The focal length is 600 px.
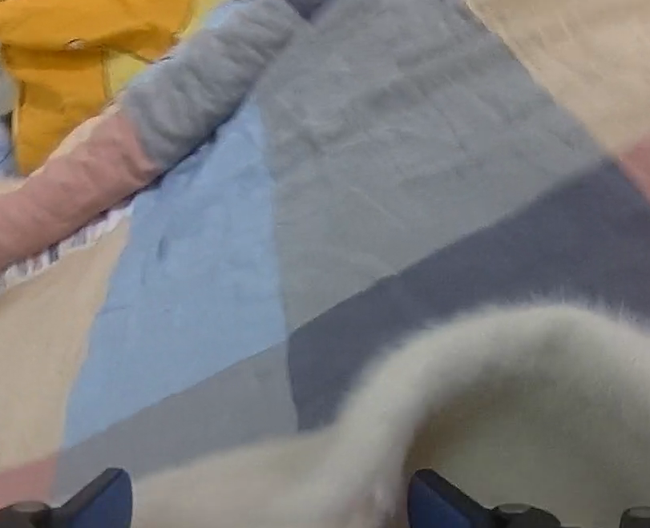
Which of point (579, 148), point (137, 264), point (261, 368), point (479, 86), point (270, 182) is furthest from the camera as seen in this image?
point (137, 264)

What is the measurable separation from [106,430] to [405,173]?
22.4 cm

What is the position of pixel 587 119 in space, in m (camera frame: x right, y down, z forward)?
(0.125, -0.071, 0.258)

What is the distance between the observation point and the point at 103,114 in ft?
1.728

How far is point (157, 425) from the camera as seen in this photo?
30.0 centimetres

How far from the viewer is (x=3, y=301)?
0.521 m

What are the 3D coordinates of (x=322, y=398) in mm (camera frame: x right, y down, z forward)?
(-1, 57, 249)

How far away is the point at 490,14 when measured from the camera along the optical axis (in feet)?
1.174

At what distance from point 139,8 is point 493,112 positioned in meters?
0.549

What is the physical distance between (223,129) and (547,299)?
32.7 centimetres

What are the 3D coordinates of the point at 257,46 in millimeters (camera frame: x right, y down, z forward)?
(-52, -180, 466)

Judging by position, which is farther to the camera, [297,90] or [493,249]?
[297,90]

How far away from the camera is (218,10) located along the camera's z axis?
0.510m

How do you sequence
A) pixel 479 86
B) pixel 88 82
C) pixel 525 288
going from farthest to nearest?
pixel 88 82, pixel 479 86, pixel 525 288

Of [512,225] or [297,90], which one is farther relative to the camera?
[297,90]

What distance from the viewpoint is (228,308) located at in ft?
1.085

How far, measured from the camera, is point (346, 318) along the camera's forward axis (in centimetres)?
27.1

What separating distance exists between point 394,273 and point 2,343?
15.52 inches

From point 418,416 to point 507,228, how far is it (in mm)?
132

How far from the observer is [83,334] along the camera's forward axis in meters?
0.415

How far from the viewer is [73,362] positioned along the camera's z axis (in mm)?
397

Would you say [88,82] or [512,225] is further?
[88,82]

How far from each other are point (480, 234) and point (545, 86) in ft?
0.332
